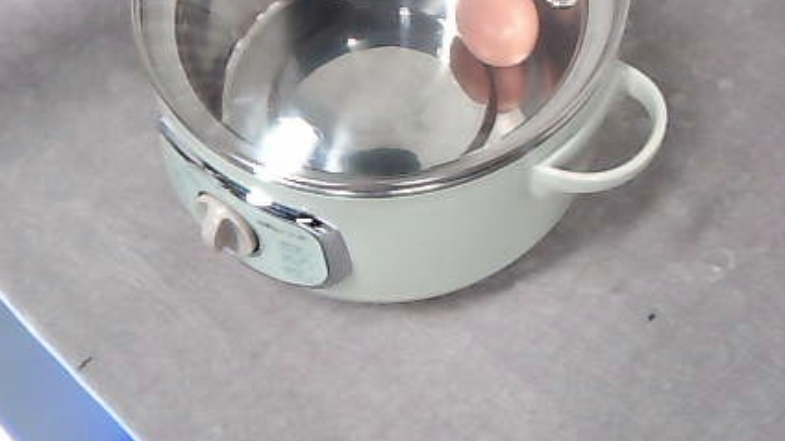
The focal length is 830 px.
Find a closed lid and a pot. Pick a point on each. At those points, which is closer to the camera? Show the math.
Closed lid: pixel (274, 30), depth ≈ 51.5 cm
Pot: pixel (432, 245), depth ≈ 40.7 cm
Comparison: 40.7 < 51.5
Answer: pot
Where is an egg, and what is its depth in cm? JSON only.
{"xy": [497, 15], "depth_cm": 45.3}
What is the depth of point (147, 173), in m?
0.541
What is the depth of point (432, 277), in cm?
43.8
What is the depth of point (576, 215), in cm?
50.3
